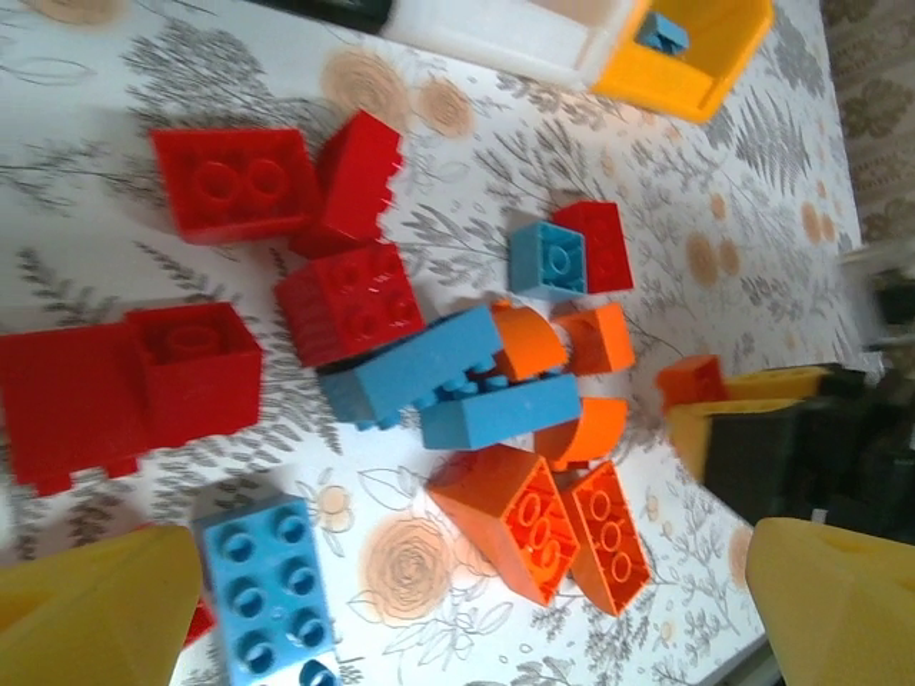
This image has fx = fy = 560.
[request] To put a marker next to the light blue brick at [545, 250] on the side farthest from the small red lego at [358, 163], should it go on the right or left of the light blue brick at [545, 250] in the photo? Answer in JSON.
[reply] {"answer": "right"}
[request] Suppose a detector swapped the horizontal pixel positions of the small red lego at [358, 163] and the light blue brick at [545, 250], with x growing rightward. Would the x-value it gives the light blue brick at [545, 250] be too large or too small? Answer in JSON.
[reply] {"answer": "too small"}
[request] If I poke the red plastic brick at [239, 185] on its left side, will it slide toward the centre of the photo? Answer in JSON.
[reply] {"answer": "yes"}
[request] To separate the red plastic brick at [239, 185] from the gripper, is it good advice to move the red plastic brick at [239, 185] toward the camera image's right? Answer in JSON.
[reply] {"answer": "no"}
